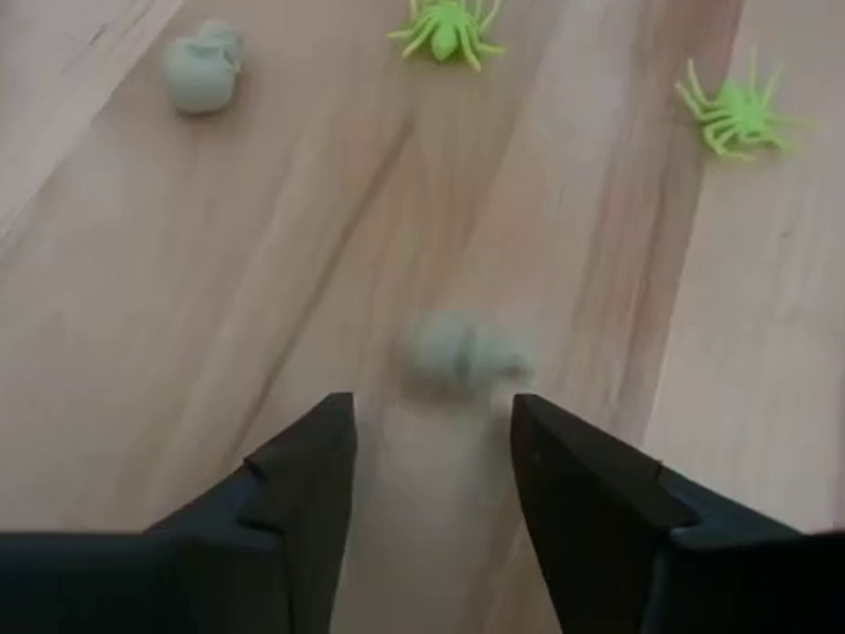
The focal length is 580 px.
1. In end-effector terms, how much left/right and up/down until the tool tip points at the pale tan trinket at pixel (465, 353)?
right 1.0 centimetres, up 0.6 centimetres
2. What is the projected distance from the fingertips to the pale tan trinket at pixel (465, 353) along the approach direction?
approximately 1.7 centimetres
